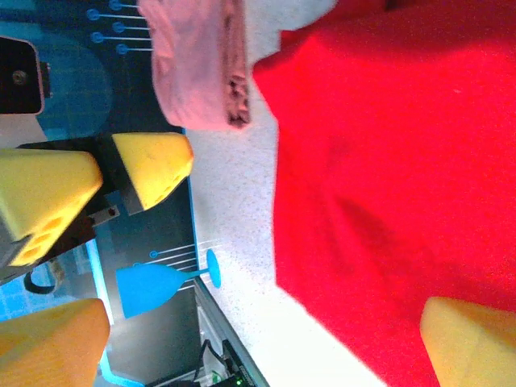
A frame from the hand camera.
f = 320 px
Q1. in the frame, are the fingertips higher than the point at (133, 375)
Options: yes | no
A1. yes

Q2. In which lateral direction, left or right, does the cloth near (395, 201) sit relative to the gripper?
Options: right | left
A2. right

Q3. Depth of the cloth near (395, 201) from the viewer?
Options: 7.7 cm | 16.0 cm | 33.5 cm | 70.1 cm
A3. 16.0 cm

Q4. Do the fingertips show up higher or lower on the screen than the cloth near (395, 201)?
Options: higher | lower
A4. lower

